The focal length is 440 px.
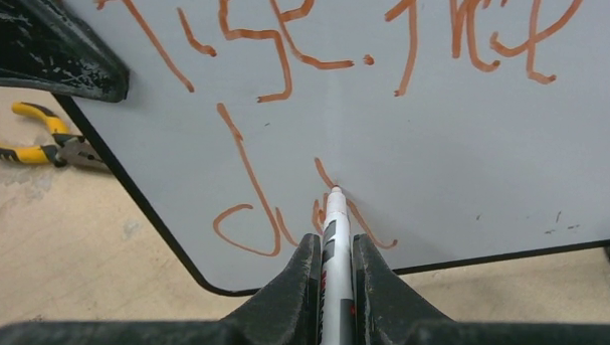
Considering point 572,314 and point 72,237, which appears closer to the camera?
point 572,314

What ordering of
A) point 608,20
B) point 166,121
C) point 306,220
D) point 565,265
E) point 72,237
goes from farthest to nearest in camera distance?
point 72,237 > point 565,265 > point 306,220 > point 166,121 > point 608,20

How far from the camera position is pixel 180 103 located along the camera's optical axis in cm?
17.1

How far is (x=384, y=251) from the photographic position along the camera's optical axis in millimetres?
227

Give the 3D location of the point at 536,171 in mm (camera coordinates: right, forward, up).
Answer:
(103, 185, 1)

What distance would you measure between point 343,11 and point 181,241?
0.461ft

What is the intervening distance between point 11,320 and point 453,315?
0.304 metres

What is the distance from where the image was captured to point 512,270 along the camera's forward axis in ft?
0.806

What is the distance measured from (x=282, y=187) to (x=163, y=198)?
0.055m

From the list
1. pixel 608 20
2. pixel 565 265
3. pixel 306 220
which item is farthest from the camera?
pixel 565 265

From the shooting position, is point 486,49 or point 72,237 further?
point 72,237

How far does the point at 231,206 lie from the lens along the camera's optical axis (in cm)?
20.9

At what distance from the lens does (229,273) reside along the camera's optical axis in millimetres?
243

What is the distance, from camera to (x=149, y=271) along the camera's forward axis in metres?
0.313

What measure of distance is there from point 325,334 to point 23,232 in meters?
0.346

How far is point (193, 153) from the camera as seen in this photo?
0.188m

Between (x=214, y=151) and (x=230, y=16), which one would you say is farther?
(x=214, y=151)

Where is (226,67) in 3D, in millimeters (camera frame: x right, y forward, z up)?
(-28, 161, 37)

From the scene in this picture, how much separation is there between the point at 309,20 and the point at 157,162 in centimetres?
8.9

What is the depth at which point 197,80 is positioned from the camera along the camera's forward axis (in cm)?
16.5

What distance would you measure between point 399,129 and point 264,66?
2.28 inches

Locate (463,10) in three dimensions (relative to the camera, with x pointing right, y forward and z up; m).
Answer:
(0.053, 0.143, 0.053)

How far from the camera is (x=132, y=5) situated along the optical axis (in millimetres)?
149
